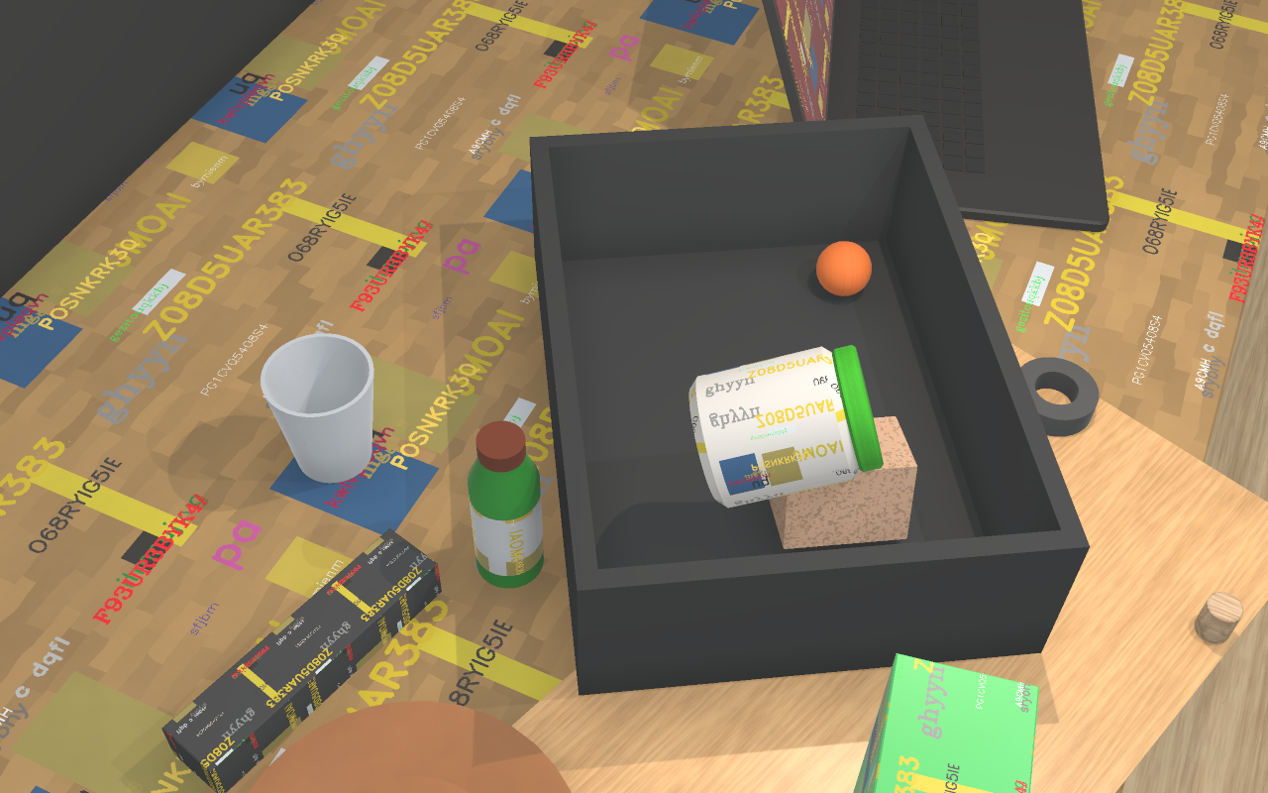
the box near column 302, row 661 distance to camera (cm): 88
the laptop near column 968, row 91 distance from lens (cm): 129
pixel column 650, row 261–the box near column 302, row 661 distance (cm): 44
